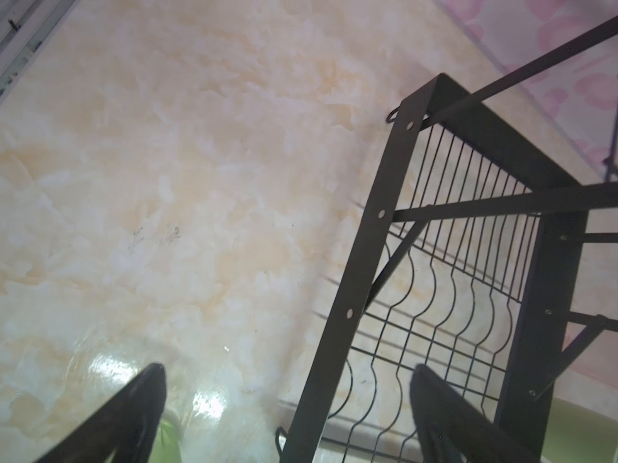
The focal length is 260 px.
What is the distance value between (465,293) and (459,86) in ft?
0.800

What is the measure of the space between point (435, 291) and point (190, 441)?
32.0 centimetres

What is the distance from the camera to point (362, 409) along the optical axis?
312 millimetres

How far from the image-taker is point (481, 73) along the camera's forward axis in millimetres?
411

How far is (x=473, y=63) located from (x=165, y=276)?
0.493 meters

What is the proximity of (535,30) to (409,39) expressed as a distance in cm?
19.3

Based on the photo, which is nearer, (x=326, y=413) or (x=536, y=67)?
(x=536, y=67)

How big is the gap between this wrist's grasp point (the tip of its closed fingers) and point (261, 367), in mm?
198

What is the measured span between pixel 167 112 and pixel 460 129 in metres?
0.339

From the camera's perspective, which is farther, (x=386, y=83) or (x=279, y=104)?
(x=386, y=83)

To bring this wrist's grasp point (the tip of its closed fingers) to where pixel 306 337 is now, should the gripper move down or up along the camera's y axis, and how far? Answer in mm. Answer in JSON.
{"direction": "down", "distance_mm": 59}

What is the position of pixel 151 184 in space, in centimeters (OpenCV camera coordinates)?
(-15.2, -4.2, 23.4)

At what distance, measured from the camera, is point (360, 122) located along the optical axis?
1.070 ft

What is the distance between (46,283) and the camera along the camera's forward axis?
200mm

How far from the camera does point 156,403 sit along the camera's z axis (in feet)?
0.274

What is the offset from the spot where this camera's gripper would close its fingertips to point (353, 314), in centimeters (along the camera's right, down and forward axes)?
(5.0, 2.1, 15.1)

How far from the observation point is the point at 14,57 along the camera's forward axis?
0.682ft

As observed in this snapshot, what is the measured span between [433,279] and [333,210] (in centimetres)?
16.4

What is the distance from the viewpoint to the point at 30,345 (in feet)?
0.636

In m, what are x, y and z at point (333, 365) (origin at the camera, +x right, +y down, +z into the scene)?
(0.020, 0.114, 0.239)

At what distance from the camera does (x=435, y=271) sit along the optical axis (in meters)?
0.358

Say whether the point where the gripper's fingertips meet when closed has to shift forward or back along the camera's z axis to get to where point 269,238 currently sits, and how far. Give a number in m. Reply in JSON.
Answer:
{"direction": "forward", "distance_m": 0.183}

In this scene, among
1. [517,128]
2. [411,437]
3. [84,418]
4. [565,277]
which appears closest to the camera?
[84,418]

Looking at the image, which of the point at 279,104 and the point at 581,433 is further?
the point at 581,433

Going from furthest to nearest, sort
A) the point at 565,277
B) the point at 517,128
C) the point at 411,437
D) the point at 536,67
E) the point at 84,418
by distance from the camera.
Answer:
the point at 517,128
the point at 565,277
the point at 411,437
the point at 84,418
the point at 536,67

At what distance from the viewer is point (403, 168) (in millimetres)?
262

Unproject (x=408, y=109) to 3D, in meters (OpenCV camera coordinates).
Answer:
(0.107, -0.126, 0.297)
